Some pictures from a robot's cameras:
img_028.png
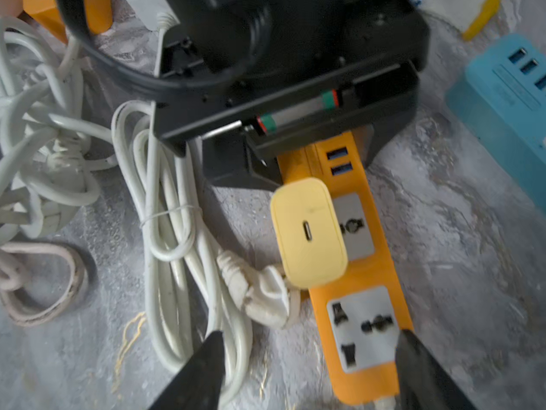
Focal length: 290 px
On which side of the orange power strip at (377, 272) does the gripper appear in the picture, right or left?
left
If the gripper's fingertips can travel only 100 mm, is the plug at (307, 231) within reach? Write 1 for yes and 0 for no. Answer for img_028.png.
1
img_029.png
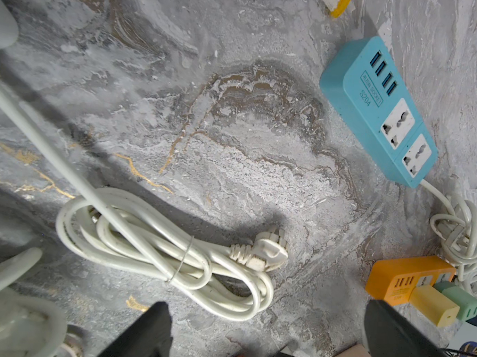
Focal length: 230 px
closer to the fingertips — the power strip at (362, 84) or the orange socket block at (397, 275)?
the power strip
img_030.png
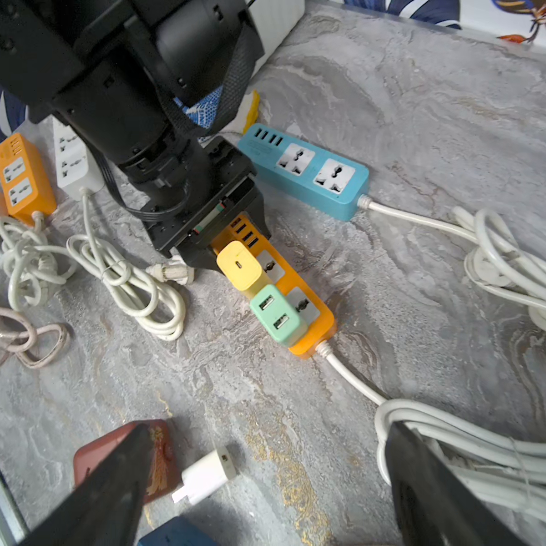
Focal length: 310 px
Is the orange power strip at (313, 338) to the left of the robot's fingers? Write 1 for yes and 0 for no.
0
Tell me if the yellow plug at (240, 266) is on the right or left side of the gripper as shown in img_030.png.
left
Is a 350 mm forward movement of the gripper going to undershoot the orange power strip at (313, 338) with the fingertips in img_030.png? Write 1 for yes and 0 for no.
0
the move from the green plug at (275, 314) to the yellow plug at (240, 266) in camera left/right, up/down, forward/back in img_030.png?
left 29 mm / up 36 mm / forward 16 mm
